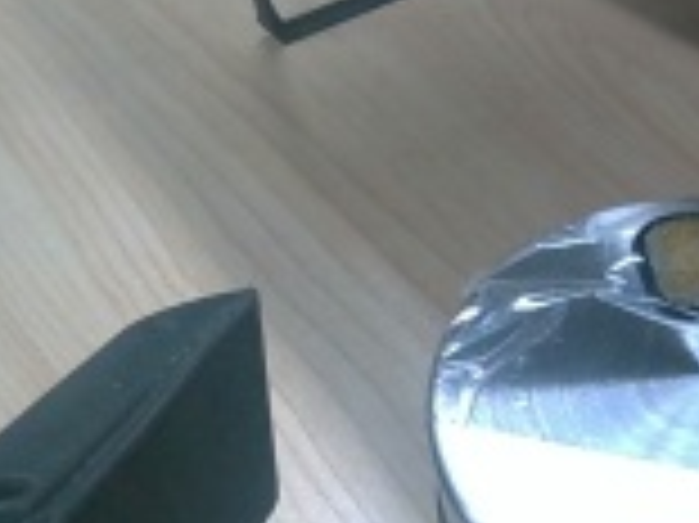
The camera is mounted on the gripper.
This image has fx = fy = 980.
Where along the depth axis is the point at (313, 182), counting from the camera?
Roughly 46.8 centimeters from the viewpoint.
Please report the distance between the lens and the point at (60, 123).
54.5 centimeters.
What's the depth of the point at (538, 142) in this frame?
Around 45.7 centimeters.
